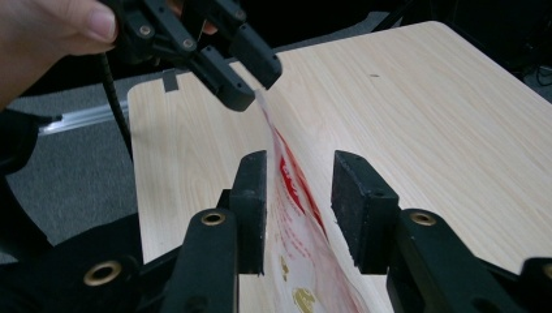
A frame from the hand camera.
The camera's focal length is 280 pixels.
Point <240, 78> is how far from the camera, in centimetres?
16.7
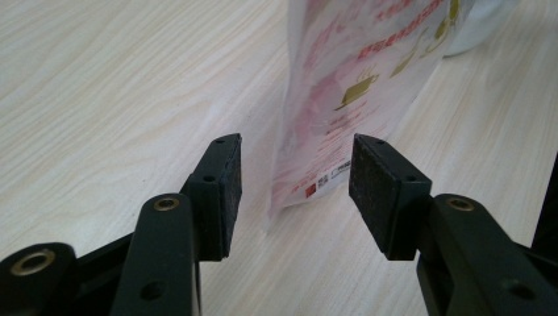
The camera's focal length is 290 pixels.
Point <516, 211> is how far from the camera, in centimetres?
19.6
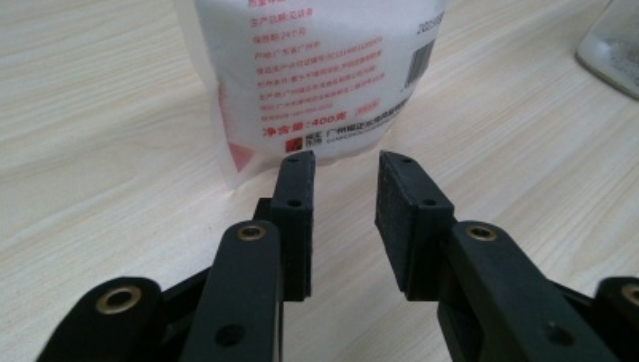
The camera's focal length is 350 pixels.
Point <545, 136> is how far from the camera, in centimetres?
20.5
